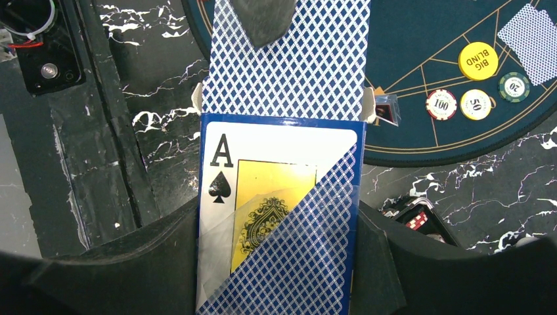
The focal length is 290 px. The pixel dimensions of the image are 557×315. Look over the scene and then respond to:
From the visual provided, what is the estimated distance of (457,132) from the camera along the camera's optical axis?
1.199ft

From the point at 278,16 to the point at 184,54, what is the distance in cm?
31.3

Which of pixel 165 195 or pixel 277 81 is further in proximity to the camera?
pixel 165 195

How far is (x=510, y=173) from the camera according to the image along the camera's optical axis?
368 mm

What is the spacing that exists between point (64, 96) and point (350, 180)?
1.333 feet

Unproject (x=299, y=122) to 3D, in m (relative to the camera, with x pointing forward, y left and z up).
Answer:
(0.110, -0.008, 0.015)

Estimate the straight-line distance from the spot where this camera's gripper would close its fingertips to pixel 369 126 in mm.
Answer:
252

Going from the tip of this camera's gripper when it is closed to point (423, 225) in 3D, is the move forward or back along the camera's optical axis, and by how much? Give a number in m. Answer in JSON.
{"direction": "forward", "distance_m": 0.177}

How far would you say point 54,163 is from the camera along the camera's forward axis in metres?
0.354

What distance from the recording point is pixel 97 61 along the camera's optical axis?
36.7cm

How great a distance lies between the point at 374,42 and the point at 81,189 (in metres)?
0.420

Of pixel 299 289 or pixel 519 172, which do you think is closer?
pixel 299 289

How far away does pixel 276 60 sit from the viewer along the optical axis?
0.113 meters

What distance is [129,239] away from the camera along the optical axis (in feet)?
0.278

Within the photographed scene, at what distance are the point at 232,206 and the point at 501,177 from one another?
0.400 metres

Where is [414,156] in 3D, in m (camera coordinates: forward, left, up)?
(0.362, -0.173, 0.005)

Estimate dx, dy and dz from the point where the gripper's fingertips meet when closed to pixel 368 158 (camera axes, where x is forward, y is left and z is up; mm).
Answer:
(211, -116, 21)

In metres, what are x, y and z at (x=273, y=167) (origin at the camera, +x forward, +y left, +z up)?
(0.111, 0.002, -0.003)

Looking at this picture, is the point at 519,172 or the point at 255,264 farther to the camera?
the point at 519,172

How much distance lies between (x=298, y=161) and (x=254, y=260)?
1.62 inches

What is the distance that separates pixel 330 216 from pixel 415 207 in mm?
261

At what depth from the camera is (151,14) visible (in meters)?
0.371

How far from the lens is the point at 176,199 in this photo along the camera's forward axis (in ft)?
1.168

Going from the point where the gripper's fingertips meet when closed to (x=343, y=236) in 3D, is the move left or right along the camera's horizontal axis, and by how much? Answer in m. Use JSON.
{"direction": "right", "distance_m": 0.026}

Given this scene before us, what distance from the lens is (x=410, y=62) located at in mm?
370
